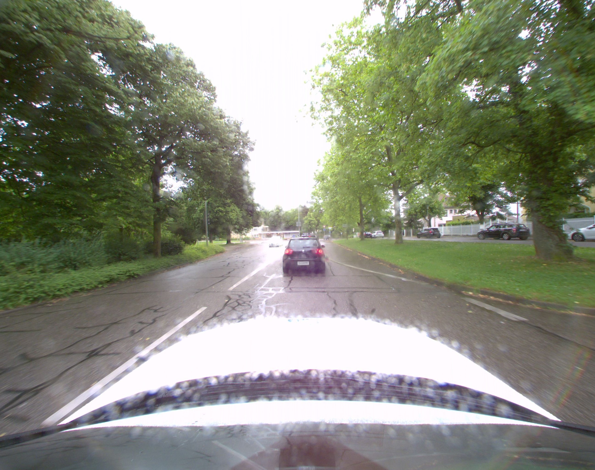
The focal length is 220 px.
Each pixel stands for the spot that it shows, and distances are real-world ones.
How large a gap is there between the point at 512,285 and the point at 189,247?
2003cm

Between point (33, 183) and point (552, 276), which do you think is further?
point (33, 183)

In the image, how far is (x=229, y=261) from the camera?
47.9 feet

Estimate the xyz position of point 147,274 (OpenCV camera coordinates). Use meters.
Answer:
(-6.66, 1.75, 9.63)

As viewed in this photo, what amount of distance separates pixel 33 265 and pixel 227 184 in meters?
8.93

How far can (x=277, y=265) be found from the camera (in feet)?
38.0

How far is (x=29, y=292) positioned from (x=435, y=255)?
49.7ft

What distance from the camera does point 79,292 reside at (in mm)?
7022

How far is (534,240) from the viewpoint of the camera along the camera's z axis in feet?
25.2

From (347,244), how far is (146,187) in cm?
2176

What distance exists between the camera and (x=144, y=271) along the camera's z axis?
9749 mm

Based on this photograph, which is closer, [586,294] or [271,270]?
[586,294]

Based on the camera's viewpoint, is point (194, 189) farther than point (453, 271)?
Yes

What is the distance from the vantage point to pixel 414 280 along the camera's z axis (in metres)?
7.44

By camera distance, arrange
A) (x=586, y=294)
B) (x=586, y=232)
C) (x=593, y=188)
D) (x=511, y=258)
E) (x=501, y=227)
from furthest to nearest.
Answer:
(x=593, y=188) > (x=501, y=227) > (x=586, y=232) > (x=511, y=258) > (x=586, y=294)

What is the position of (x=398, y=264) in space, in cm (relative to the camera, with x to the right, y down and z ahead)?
(443, 141, 1017)

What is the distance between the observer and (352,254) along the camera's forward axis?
57.2ft

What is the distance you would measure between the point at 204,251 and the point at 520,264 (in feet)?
63.0

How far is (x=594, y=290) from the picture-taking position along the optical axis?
4.65m

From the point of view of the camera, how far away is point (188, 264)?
14.1m

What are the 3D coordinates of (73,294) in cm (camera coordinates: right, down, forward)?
(-674, 178, 659)

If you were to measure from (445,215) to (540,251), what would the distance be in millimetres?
40464

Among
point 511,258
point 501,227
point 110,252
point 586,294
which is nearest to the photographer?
point 586,294
